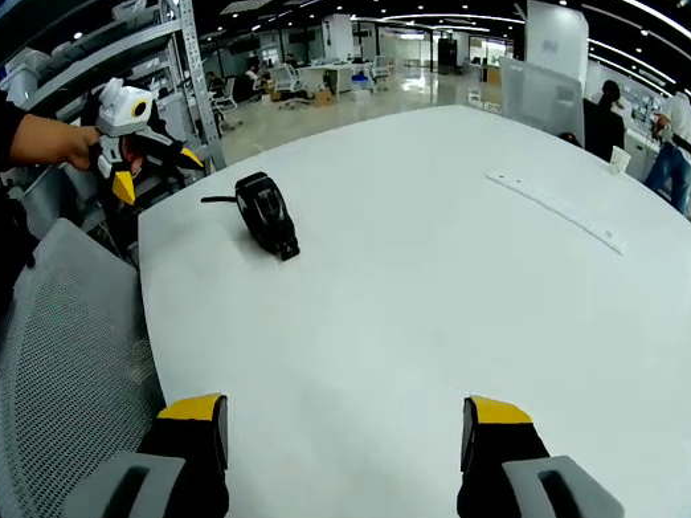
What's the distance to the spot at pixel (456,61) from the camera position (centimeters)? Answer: 419.3 centimeters
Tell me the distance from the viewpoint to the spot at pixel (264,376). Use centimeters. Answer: 22.7 centimeters
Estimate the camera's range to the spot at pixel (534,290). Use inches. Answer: 10.2 inches
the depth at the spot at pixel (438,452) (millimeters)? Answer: 166 millimeters
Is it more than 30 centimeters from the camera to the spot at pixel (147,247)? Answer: yes
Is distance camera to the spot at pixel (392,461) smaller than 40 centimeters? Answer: yes
